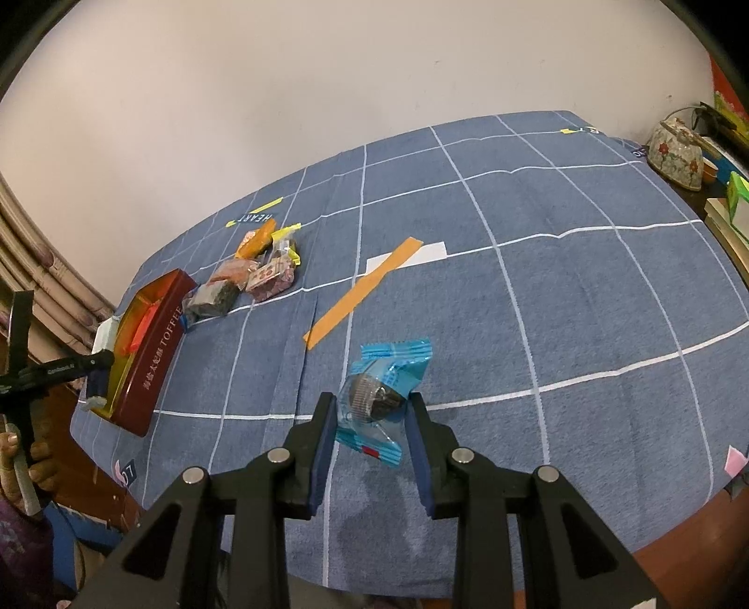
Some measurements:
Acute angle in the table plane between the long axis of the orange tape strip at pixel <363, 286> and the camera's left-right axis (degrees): 41
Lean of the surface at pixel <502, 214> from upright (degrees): 90
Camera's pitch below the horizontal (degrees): 46
